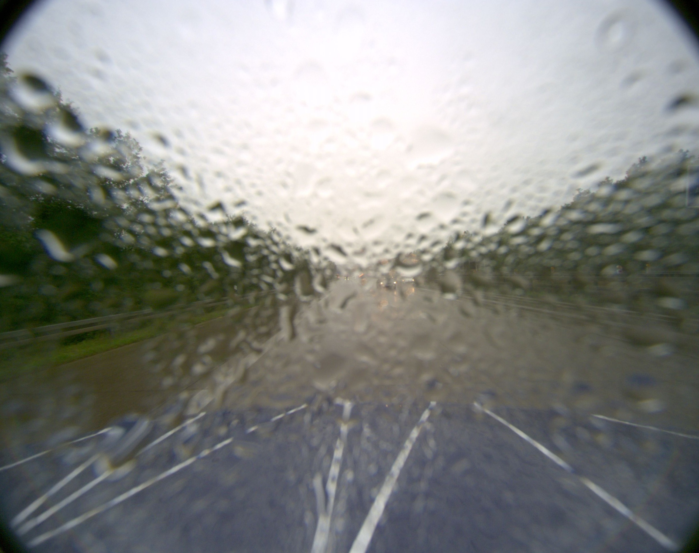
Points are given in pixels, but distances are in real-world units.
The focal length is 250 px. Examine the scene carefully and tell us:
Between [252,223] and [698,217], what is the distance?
51.2 metres

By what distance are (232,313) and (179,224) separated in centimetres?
1191

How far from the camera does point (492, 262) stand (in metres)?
61.5

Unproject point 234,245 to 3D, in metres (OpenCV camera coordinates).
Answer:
(-10.39, -2.97, 21.93)

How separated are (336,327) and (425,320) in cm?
298

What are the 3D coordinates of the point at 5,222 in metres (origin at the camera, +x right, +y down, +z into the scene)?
(-11.04, -1.79, 7.84)

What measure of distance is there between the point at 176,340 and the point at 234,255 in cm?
1691

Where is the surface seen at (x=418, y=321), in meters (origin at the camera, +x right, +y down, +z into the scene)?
(2.29, 1.42, 8.27)

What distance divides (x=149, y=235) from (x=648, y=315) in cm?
2213

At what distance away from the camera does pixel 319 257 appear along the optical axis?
75.6 m

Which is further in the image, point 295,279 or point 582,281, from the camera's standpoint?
point 295,279

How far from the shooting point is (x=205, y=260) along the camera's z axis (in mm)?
19191

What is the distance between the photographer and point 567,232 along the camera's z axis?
4119 centimetres

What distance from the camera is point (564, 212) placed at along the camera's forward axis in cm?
4421

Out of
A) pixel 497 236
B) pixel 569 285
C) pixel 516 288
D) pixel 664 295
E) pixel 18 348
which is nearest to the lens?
pixel 18 348

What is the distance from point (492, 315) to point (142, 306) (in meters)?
16.0

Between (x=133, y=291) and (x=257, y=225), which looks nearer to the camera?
(x=133, y=291)

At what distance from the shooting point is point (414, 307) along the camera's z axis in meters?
11.6

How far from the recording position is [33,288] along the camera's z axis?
27.1 feet

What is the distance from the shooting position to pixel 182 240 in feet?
53.7

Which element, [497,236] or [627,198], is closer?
[627,198]

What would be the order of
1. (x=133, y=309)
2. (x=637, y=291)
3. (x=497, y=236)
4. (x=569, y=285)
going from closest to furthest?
1. (x=637, y=291)
2. (x=133, y=309)
3. (x=569, y=285)
4. (x=497, y=236)

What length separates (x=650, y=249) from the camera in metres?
29.1
